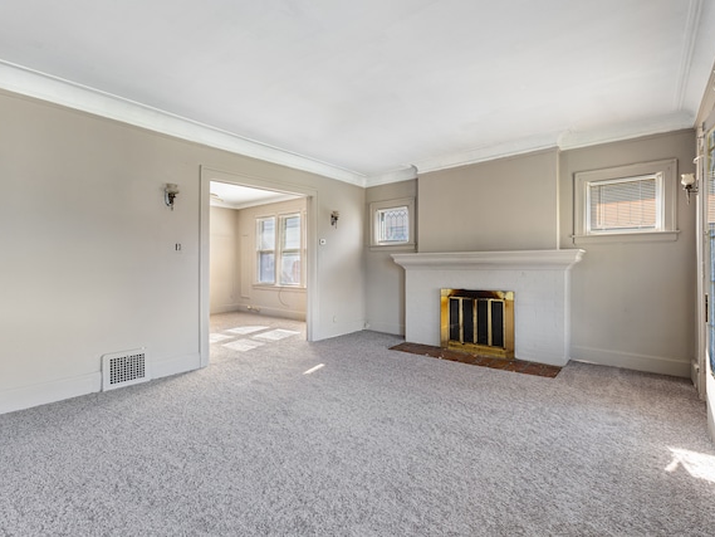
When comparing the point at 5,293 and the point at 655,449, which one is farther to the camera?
the point at 5,293

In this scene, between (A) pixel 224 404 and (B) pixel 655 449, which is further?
(A) pixel 224 404

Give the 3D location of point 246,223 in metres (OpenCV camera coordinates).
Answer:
(-2.68, -1.10, 8.77)

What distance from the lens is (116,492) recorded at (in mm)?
1892

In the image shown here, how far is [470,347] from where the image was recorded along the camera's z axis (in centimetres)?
470

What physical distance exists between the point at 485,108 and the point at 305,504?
11.7 ft

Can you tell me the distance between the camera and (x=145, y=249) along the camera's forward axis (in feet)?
12.0

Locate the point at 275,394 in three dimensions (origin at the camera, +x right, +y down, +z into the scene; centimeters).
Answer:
(-74, 115, 328)

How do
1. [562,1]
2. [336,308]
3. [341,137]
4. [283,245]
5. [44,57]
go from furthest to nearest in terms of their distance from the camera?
[283,245] → [336,308] → [341,137] → [44,57] → [562,1]

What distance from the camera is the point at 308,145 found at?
463cm

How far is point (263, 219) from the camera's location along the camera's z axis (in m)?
8.46

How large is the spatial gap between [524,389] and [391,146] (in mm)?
3255

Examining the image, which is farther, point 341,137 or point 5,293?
point 341,137

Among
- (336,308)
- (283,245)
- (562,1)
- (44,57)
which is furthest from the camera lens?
(283,245)

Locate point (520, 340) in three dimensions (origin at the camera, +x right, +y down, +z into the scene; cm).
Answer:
(202, 88, 433)

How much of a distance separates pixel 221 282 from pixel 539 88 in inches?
300

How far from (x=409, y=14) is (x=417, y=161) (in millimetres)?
3193

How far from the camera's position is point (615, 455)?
215cm

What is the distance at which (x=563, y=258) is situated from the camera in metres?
3.96

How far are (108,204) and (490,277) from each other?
4303mm

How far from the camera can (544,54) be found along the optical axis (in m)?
2.56

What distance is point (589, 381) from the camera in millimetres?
3497

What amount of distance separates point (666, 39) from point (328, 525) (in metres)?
3.59
